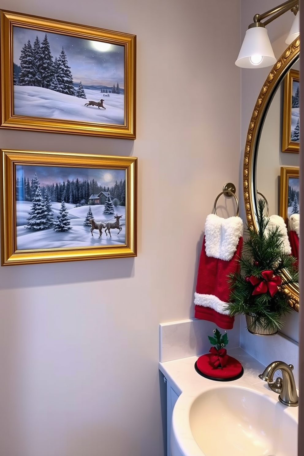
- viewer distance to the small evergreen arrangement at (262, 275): 4.8 ft
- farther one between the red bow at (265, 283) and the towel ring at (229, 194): The towel ring
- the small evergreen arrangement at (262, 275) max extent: 1.4 ft
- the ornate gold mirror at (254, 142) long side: 3.2 ft
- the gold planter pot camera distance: 4.9 ft
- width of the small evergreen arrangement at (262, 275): 0.7 ft
